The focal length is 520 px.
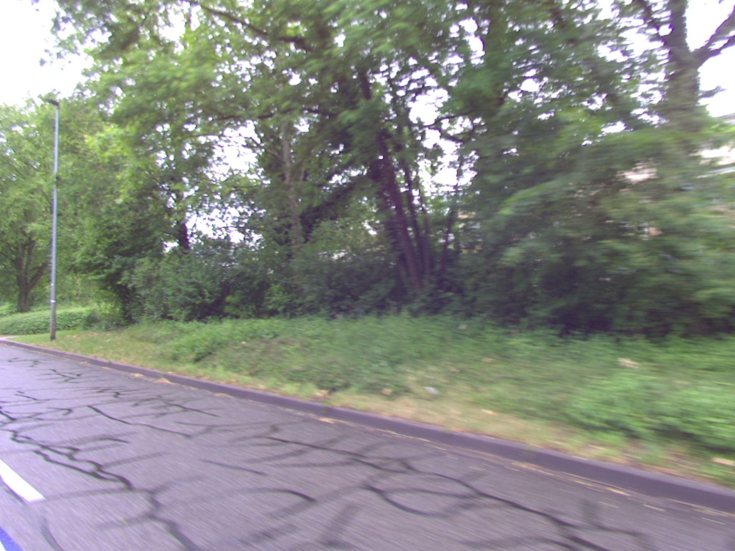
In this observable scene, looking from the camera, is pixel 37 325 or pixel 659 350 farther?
pixel 37 325

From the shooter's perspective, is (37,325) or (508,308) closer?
(508,308)

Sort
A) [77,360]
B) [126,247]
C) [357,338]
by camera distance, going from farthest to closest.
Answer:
[126,247], [77,360], [357,338]

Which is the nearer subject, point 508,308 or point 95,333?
point 508,308

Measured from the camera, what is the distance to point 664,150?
266 inches

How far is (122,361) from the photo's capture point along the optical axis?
42.0 ft

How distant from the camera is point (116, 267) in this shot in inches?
774

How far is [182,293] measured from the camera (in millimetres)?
16205

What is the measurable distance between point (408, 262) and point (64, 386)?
23.8ft

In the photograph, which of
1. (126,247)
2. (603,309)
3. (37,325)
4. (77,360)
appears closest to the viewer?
(603,309)

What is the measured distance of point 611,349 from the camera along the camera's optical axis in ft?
21.8

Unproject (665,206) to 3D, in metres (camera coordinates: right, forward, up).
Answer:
(3.57, 5.97, 0.81)

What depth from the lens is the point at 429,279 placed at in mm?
11630

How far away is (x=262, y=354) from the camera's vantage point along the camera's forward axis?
9.79 metres

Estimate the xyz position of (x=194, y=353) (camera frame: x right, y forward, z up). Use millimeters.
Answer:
(-3692, 11433, -1637)

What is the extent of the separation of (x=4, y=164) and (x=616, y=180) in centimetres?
3566

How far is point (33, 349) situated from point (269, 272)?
27.7 ft

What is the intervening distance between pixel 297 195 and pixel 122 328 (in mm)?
12043

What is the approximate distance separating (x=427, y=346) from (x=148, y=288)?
1363cm

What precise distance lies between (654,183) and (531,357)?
3017mm

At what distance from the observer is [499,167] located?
786cm

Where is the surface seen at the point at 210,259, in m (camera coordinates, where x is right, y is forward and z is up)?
(-5.46, 18.61, 0.56)

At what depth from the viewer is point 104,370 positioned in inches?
493
